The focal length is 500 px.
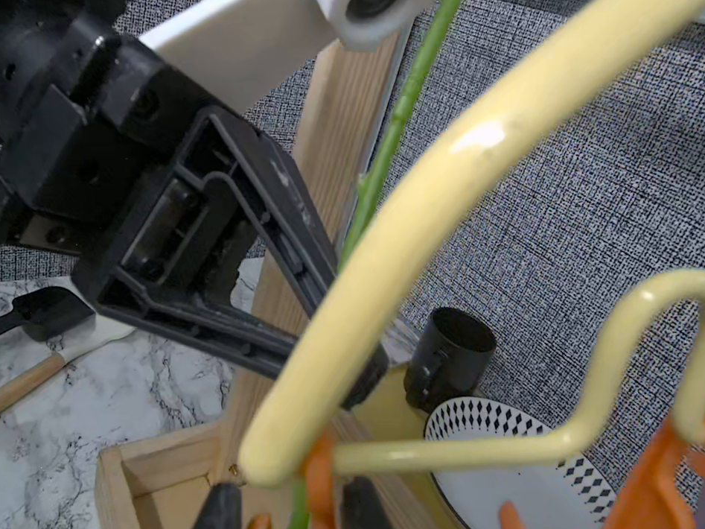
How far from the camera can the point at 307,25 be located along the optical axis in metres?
0.15

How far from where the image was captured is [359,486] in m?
0.09

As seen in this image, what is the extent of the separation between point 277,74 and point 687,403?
13.8 cm

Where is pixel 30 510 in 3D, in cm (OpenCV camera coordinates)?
(-25.9, 18.3, 38.0)

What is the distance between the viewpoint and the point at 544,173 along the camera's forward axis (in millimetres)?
671

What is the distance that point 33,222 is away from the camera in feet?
0.42

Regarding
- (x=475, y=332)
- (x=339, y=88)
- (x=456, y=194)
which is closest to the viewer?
(x=456, y=194)

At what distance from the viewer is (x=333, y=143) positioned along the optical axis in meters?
0.32

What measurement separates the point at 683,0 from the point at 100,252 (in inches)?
5.51

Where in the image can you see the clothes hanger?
(519, 122)

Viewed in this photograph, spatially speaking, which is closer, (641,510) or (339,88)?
(641,510)

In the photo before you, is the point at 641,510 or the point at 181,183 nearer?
the point at 641,510

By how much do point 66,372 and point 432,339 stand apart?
405mm

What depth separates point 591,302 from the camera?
64.4 centimetres

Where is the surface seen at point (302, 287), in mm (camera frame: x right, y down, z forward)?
(-15, 5, 140)

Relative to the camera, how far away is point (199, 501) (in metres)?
0.43

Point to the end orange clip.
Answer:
[321, 495]

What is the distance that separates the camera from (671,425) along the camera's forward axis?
114mm

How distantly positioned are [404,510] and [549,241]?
0.38 m
